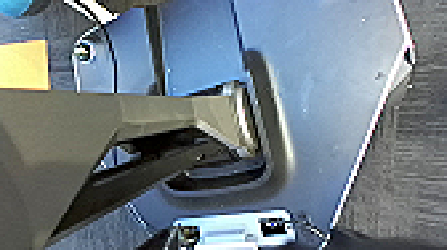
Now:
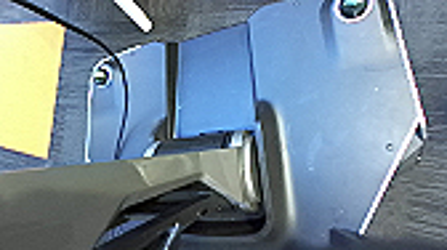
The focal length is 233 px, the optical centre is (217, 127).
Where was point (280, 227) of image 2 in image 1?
[280, 170]
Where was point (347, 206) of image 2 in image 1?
[342, 140]
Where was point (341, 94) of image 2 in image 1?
[328, 30]
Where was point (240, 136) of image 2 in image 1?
[231, 86]
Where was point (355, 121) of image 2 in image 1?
[344, 55]
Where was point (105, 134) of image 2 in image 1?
hidden
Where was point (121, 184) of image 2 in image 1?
[109, 116]
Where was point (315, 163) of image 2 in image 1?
[308, 104]
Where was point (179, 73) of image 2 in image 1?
[163, 37]
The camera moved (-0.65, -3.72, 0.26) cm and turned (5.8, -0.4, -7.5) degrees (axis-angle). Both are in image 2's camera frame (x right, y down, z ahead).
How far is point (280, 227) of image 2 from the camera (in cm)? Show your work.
Match in image 1: (280, 170)
Lens distortion: small
Without the rotation = (280, 170) rotated by (-5.8, 0.4, 7.5) degrees = (276, 203)
Shift in y = 203 − 227 = -24 px
Pixels from centre = 203 − 127 = 76 px
Depth = (focal length × move down − pixels from centre × move ahead) ÷ shift = (233 × (-3.72) − 76 × 0.26) ÷ (-24) = (-866.76 − 19.76) ÷ (-24) = -886.52 ÷ (-24) = 36.9 cm
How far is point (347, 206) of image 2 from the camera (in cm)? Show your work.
Match in image 1: (342, 140)
Lens distortion: small
Without the rotation = (342, 140) rotated by (-5.8, 0.4, 7.5) degrees = (342, 181)
Shift in y = 181 − 206 = -25 px
Pixels from centre = 181 − 127 = 54 px
Depth = (focal length × move down − pixels from centre × move ahead) ÷ shift = (233 × (-3.72) − 54 × 0.26) ÷ (-25) = (-866.76 − 14.04) ÷ (-25) = -880.8 ÷ (-25) = 35.2 cm
